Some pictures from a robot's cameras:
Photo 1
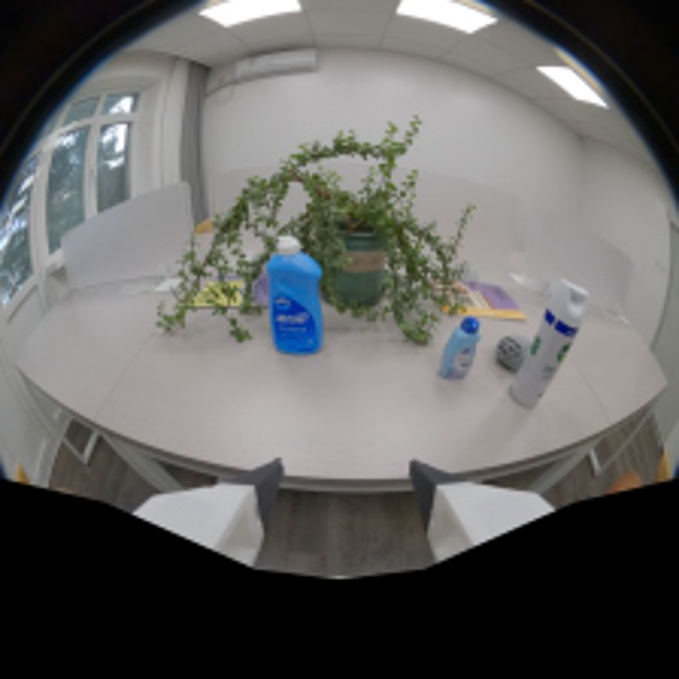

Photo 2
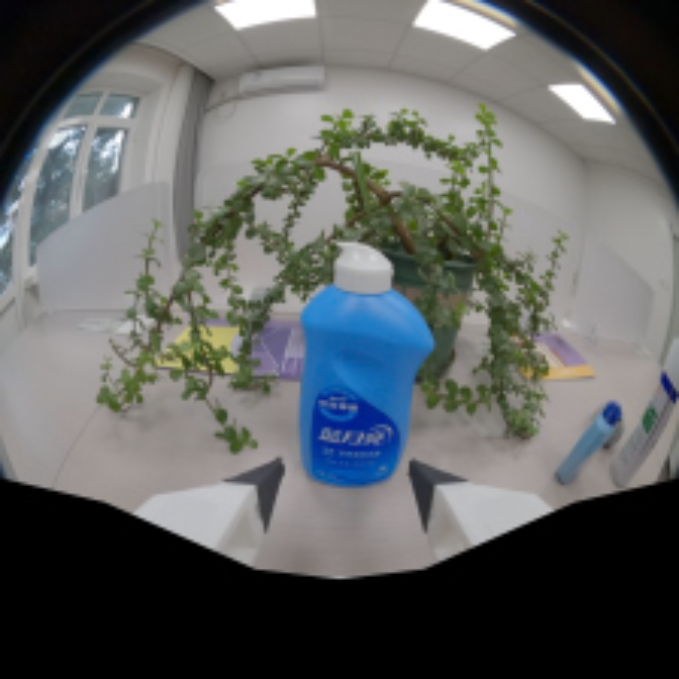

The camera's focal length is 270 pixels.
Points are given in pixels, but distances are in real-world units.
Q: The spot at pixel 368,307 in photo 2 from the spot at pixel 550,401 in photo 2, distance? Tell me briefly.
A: I'd say 15.1 in.
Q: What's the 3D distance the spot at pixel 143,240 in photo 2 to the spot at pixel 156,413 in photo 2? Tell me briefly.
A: My estimate is 16.1 in.
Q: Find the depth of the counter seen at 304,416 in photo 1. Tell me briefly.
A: Estimated at 13.6 in.
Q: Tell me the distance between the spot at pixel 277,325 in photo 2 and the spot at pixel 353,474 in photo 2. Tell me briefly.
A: Somewhere around 13.3 in.
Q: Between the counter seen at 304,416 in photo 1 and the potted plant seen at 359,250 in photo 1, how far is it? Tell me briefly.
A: 12.5 in or so.
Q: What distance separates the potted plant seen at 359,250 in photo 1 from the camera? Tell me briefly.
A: Somewhere near 18.9 in.
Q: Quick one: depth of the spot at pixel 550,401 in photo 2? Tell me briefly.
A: Roughly 12.3 in from the viewpoint.
